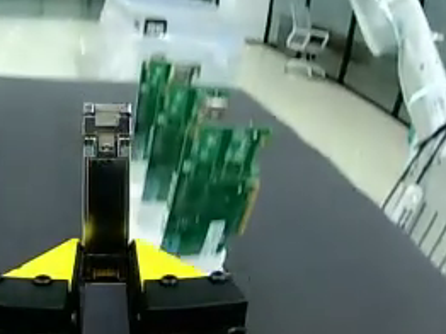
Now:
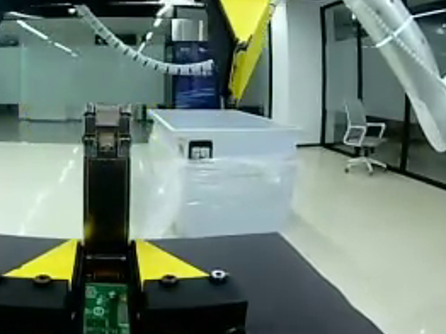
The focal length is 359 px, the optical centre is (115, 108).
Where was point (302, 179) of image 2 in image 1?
[245, 68]
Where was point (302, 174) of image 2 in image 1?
[245, 63]
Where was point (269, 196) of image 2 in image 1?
[215, 78]
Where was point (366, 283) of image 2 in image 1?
hidden
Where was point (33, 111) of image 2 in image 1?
out of view
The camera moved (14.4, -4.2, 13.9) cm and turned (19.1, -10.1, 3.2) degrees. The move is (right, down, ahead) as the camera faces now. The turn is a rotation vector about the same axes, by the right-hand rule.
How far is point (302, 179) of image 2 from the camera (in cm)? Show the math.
Match in image 1: (245, 68)
Lens distortion: too large to triangulate
Depth by eye ≈ 374.6 cm
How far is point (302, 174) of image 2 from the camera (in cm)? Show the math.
Match in image 1: (245, 63)
Lens distortion: too large to triangulate
Depth by eye ≈ 397.8 cm
